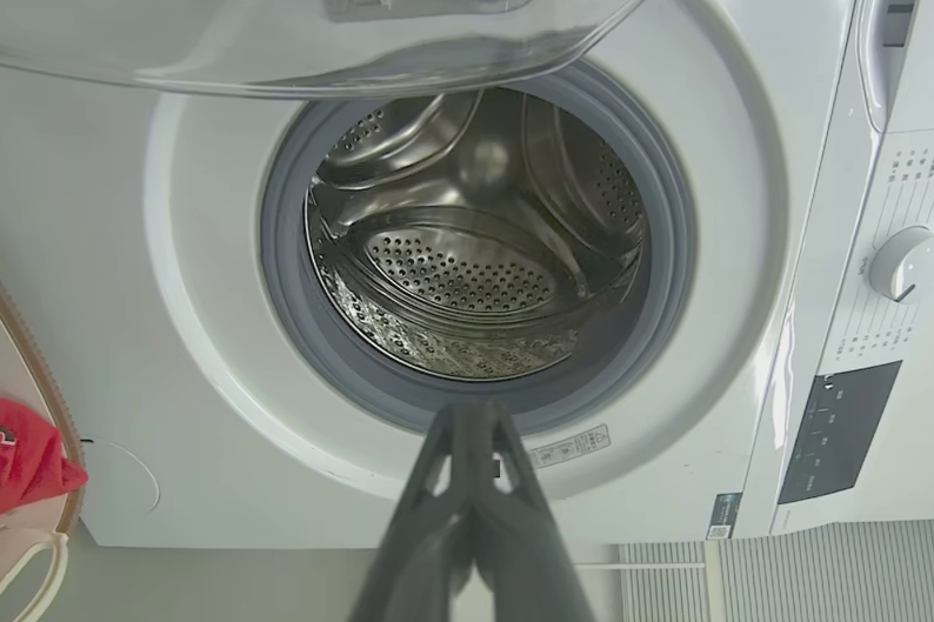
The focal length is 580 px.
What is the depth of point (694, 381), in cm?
51.9
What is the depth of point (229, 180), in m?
0.439
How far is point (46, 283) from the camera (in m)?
0.473
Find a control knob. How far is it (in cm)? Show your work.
Location: (906, 263)
Opposite edges: (889, 298), (930, 231)
Size in pixels = √((930 − 889)² + (298 − 231)²) = 79 px
Real size ≈ 5.6 cm
Depth = focal length × real size / size in pixels = 580 × 5.6 / 79 = 41.1 cm
